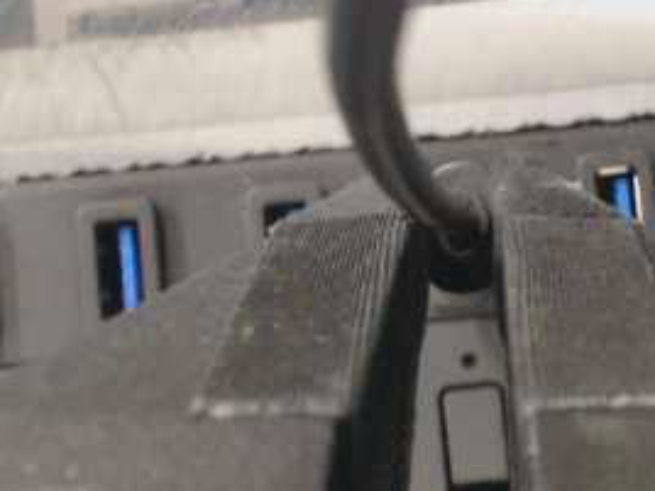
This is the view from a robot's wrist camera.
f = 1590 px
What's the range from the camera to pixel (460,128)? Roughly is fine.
0.20 metres
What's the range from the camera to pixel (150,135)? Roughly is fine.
0.20 metres
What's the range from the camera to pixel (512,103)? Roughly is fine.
0.20 metres
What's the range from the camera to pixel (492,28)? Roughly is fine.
0.20 metres
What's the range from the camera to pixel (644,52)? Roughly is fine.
0.20 metres
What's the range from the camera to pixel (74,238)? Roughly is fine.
0.20 metres
